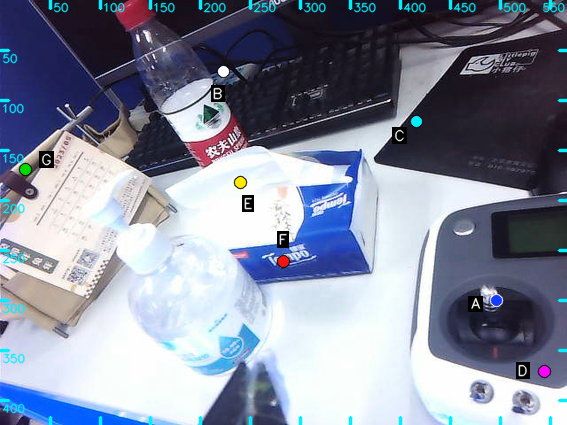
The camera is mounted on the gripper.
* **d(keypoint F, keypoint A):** 16.5 centimeters.
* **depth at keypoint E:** 34.5 centimeters.
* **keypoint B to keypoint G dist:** 39.0 centimeters.
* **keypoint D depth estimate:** 17.6 centimeters.
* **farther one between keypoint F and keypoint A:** Keypoint F.
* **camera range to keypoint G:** 44.8 centimeters.
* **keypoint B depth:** 72.9 centimeters.
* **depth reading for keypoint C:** 43.5 centimeters.
